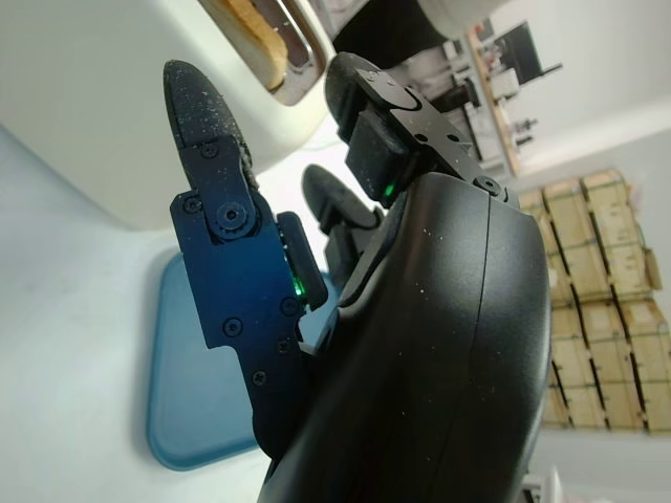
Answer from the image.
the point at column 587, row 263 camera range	272.9 cm
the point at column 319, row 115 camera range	17.8 cm
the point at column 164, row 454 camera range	22.1 cm
